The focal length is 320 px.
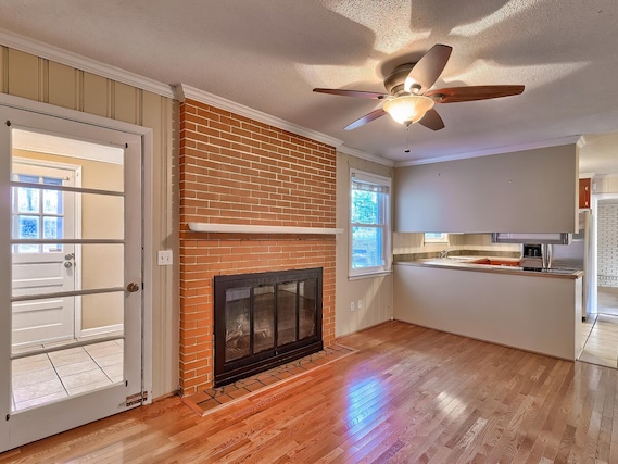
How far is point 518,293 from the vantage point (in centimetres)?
377

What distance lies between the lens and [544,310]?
11.8 feet

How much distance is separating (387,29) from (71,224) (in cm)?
228

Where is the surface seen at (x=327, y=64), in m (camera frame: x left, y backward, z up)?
(-0.12, -2.11, 1.09)

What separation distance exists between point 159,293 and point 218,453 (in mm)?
1208

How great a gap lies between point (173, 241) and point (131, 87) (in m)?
1.18

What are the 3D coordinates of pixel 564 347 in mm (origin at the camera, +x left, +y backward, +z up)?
(-2770, -3434, -1249)

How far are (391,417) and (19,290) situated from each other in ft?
8.48

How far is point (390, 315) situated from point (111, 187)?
13.2 feet

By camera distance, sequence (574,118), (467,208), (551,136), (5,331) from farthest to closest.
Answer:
1. (467,208)
2. (551,136)
3. (574,118)
4. (5,331)

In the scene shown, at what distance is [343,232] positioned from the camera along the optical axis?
407 centimetres

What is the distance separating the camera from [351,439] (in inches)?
83.0

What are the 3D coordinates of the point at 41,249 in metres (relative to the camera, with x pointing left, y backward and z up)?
(1.70, -2.12, -0.11)

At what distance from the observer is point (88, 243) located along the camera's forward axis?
228 cm

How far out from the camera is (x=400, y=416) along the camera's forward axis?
2362 mm

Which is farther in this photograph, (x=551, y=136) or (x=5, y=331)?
(x=551, y=136)

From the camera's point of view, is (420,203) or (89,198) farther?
(420,203)

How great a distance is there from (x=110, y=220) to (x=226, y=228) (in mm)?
814

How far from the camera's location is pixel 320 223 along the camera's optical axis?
149 inches

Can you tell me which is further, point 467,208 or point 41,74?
point 467,208

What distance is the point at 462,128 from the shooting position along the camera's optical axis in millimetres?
3273

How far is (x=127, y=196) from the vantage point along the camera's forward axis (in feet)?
7.93

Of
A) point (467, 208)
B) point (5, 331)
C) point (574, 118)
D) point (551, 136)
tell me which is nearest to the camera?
point (5, 331)
